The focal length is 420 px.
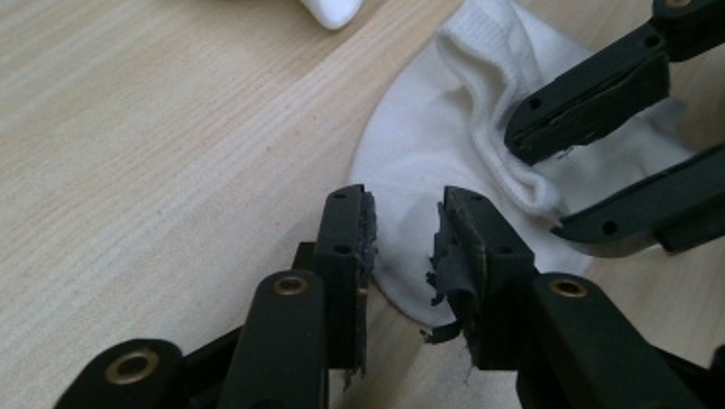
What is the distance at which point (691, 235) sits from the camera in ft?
0.28

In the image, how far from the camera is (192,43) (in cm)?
13.6

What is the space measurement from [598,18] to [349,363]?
0.17m

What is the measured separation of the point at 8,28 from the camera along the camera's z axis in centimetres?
13.0

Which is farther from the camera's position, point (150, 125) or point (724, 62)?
point (724, 62)

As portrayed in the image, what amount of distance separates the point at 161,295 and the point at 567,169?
12.1cm

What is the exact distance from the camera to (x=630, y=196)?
91 millimetres

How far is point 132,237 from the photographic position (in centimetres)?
10.8

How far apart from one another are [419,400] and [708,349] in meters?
0.08

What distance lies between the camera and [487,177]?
12.2cm

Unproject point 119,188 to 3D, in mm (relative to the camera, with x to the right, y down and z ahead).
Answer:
(-65, -4, 113)

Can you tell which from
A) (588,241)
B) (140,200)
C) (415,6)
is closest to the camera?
(588,241)

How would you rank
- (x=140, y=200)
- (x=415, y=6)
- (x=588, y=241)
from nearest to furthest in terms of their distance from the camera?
(x=588, y=241)
(x=140, y=200)
(x=415, y=6)

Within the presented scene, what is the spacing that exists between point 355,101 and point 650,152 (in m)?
0.10

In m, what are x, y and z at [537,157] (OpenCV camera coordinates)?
(0.051, -0.014, 0.122)

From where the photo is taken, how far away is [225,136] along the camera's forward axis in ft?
0.41

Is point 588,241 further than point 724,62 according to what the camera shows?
No

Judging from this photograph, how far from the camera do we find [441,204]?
0.345ft

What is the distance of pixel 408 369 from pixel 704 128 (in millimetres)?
138

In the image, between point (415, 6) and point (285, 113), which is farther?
point (415, 6)

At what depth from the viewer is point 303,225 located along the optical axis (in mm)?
115

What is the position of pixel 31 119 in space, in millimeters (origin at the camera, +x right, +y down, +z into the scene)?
(-93, -24, 118)

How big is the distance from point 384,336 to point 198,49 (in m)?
0.10
